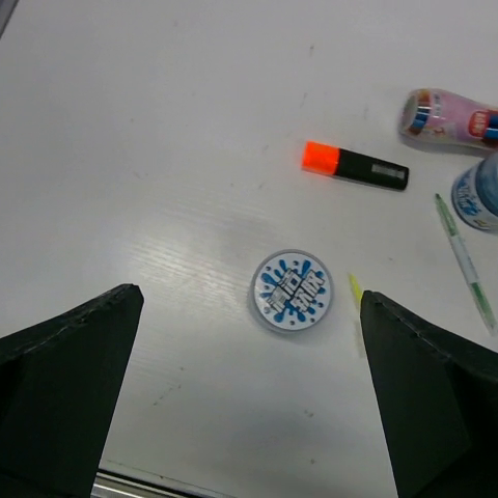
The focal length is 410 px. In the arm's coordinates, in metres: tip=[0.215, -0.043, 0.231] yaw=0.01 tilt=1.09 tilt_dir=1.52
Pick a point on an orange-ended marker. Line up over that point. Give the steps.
Orange-ended marker: pixel (325, 160)
Where the gripper would land: (230, 320)
Gap right in the image ≈ 0.084 m
Gap up in the image ≈ 0.147 m
Image right, in the arm's axes = (cos(yaw), sin(yaw)) = (cos(0.01), sin(0.01)) = (1.000, 0.010)
Image up, in the arm's axes = (-sin(yaw), cos(yaw)) = (-0.010, 1.000)
Move = gap right * image right + gap up * image up = 0.084 * (1.000, 0.010) + 0.147 * (-0.010, 1.000) = (0.083, 0.148) m
Target = tip + move = (0.215, -0.043) + (0.083, 0.148) = (0.298, 0.105) m
Length of the move = sqrt(0.083^2 + 0.148^2) = 0.170 m
Lined up already (within 0.02 m)? 0.170 >= 0.02, so no
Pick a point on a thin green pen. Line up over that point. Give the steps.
Thin green pen: pixel (454, 238)
Where the gripper would land: (230, 320)
Gap right in the image ≈ 0.214 m
Gap up in the image ≈ 0.079 m
Image right, in the arm's axes = (cos(yaw), sin(yaw)) = (cos(0.01), sin(0.01)) = (1.000, 0.010)
Image up, in the arm's axes = (-sin(yaw), cos(yaw)) = (-0.010, 1.000)
Move = gap right * image right + gap up * image up = 0.214 * (1.000, 0.010) + 0.079 * (-0.010, 1.000) = (0.213, 0.081) m
Target = tip + move = (0.215, -0.043) + (0.213, 0.081) = (0.428, 0.038) m
Length of the move = sqrt(0.213^2 + 0.081^2) = 0.228 m
Lined up already (within 0.02 m)? 0.228 >= 0.02, so no
